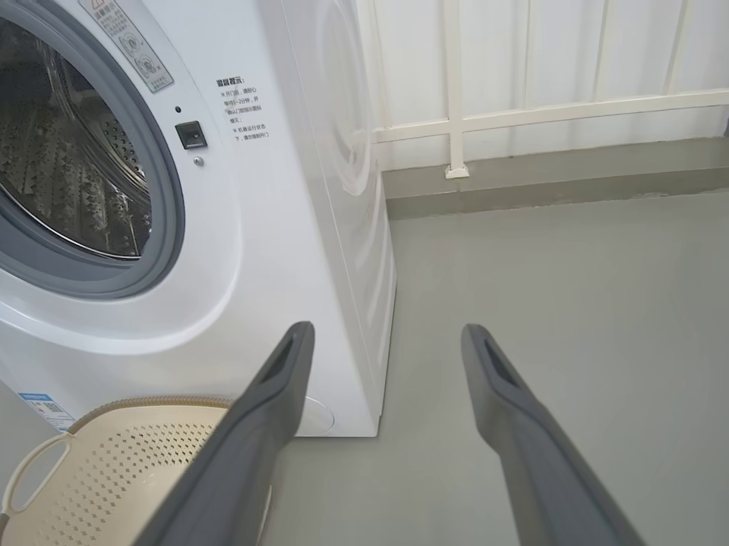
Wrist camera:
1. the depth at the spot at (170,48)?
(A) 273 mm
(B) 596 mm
A
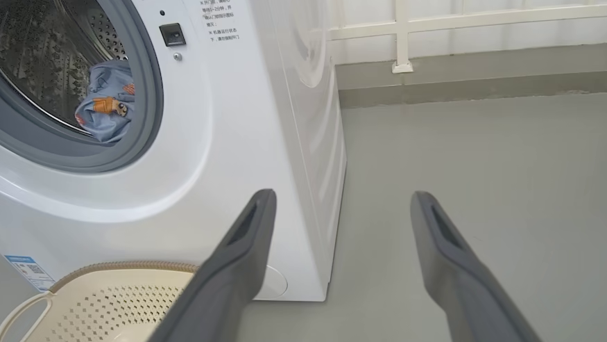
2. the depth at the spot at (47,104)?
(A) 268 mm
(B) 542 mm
B
